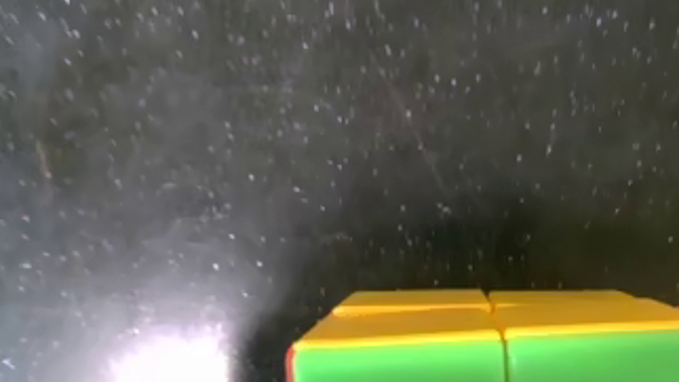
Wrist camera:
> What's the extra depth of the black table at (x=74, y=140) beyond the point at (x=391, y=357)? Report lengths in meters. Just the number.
0.063
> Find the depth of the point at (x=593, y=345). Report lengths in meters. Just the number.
0.072
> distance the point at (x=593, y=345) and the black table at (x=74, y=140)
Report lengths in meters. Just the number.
0.105
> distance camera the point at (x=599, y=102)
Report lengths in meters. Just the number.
0.124
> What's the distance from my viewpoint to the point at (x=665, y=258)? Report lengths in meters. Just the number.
0.119
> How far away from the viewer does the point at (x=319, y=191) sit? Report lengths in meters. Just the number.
0.130
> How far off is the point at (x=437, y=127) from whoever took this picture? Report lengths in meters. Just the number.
0.128
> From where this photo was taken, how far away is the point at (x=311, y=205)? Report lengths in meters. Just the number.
0.130
